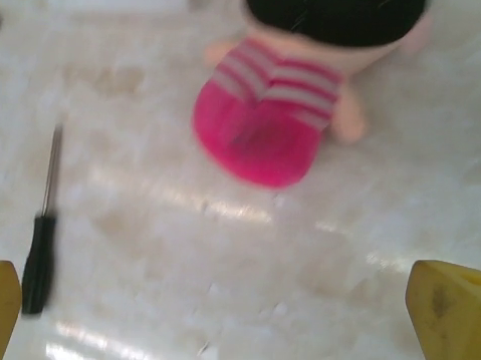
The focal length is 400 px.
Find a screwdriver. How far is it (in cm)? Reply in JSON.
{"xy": [40, 263], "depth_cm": 29.9}
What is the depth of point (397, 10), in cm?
22.3
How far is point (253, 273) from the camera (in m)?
0.275
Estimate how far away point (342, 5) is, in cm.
21.8
